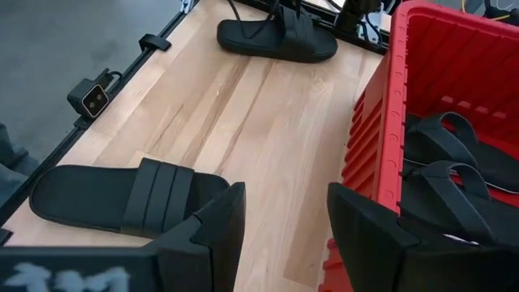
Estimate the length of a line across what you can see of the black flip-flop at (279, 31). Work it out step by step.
Real size ~ 27.1 cm
Opposite edges: (218, 24), (336, 39)
Apparent size = sqrt((336 - 218)**2 + (39 - 24)**2) = 119 px
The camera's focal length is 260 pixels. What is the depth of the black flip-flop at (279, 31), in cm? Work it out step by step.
Depth = focal length * real size / apparent size = 260 * 27.1 / 119 = 59.2 cm
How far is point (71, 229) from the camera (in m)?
0.358
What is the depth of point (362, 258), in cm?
7.7
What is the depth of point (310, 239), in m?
0.400
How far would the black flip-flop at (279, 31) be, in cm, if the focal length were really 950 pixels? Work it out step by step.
Depth = focal length * real size / apparent size = 950 * 27.1 / 119 = 216.3 cm
